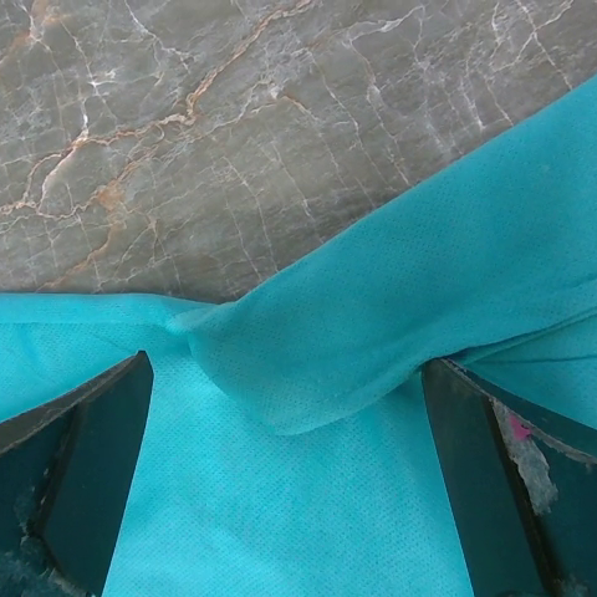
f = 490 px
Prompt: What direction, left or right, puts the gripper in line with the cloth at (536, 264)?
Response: Right.

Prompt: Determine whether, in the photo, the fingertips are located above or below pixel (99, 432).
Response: Above.

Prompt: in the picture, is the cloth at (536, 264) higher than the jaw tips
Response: Yes.

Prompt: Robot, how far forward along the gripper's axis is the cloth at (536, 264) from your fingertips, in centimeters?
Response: About 2 cm.

